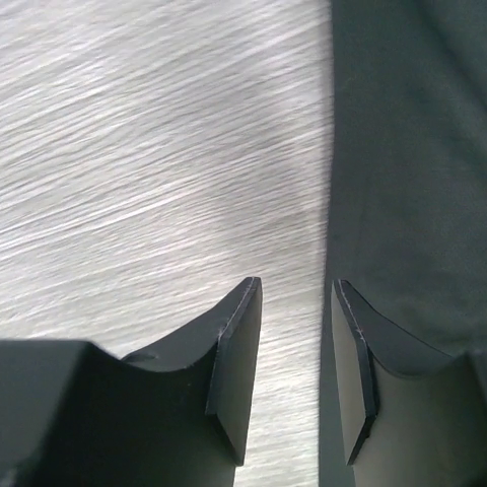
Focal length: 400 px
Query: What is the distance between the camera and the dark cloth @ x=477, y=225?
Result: Approximately 18.2 cm
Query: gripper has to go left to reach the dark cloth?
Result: No
